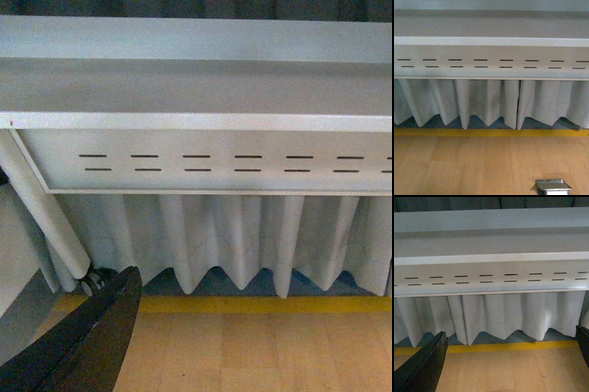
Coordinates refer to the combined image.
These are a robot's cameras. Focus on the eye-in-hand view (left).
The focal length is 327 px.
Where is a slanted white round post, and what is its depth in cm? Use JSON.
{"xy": [45, 212], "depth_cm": 58.8}
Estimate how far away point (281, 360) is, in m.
0.693
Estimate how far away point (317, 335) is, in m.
0.740
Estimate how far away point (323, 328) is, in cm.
75.2
